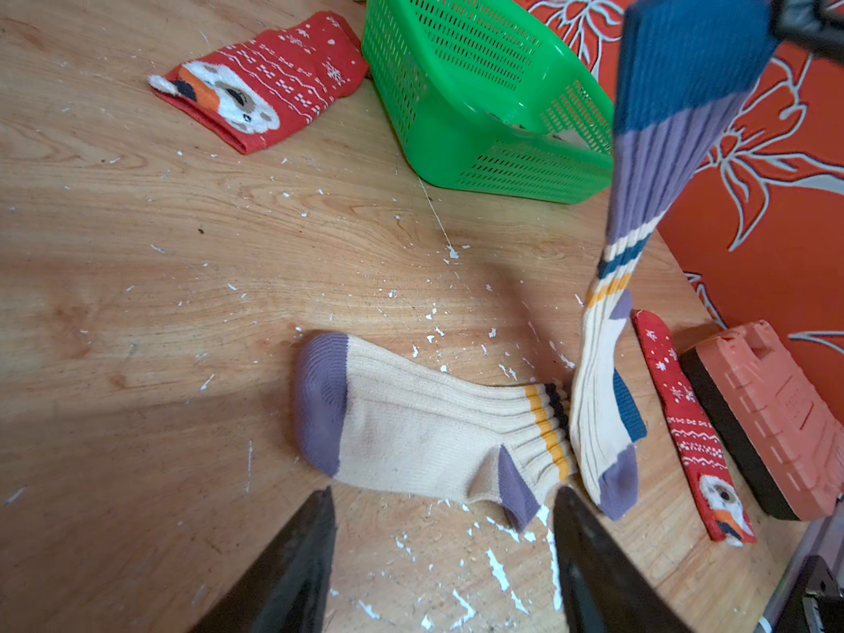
[request] How much more must the gripper move forward for its fingers to be level with the red sock at 698,444? Answer in mm.
[reply] 210 millimetres
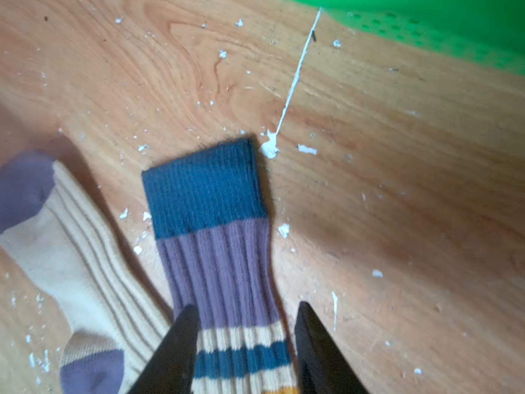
[request] How much more must the gripper move forward for its fingers to be level with the matching sock at 203,191? Answer in mm.
[reply] 68 millimetres
